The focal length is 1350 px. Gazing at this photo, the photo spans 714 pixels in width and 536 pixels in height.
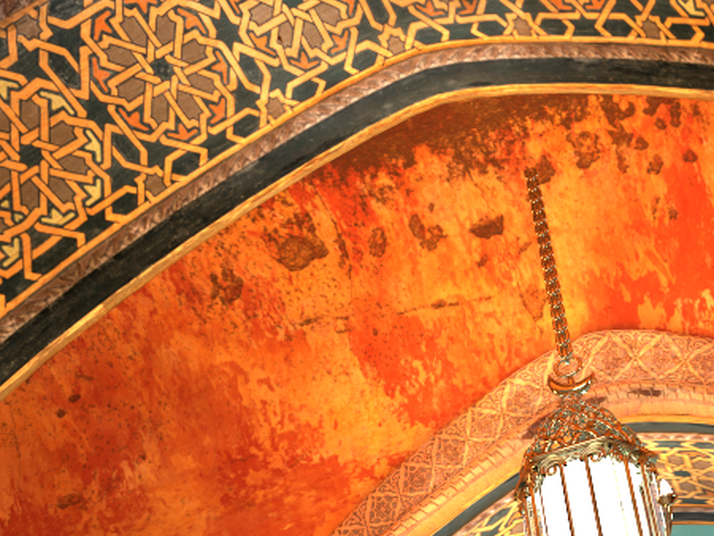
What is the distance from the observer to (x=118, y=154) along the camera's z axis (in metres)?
3.98

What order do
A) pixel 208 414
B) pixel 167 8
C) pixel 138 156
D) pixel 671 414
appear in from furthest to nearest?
pixel 208 414
pixel 671 414
pixel 138 156
pixel 167 8

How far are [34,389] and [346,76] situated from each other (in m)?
2.85

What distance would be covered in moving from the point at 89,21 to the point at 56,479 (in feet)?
10.5

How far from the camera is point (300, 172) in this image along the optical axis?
4.30 m

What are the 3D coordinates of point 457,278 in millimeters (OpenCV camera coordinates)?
(440, 45, 5980)

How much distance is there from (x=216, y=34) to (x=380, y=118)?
24.2 inches

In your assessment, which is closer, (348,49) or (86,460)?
(348,49)

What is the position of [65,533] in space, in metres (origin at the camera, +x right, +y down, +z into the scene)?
(-1.19, 1.16, 6.41)

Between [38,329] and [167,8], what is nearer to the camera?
[167,8]

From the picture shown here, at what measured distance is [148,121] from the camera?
396cm

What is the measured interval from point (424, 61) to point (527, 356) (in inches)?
82.5

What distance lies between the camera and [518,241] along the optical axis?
5.90 meters

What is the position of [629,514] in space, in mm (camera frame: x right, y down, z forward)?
(875, 799, 4297)

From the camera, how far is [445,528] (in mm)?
5878

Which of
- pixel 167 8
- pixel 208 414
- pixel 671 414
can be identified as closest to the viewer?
pixel 167 8

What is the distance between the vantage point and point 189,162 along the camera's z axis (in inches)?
162

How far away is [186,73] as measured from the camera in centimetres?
392

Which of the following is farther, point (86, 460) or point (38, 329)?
point (86, 460)

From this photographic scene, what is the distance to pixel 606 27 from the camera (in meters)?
3.83

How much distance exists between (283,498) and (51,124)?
273cm

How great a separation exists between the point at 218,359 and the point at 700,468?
2192 millimetres

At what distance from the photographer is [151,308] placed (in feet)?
20.4
